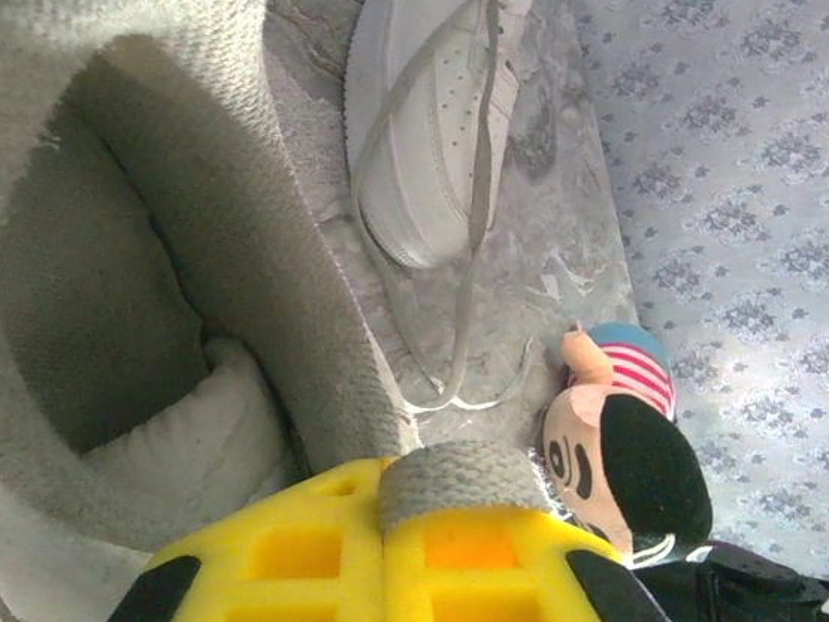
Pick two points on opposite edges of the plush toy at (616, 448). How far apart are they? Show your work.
Actual size ≈ 15.4 cm
Edges: (578, 327), (652, 563)
Size in pixels = √((652 − 578)² + (563 − 327)²) = 247 px
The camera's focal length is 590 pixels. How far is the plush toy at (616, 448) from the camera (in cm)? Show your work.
Distance from the camera = focal length × actual size / size in pixels = 590 × 15.4 / 247 = 36.8 cm
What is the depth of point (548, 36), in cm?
53.9
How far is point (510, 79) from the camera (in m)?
0.27
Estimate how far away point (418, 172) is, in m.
0.26
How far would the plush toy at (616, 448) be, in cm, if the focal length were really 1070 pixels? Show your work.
Distance from the camera = focal length × actual size / size in pixels = 1070 × 15.4 / 247 = 66.7 cm
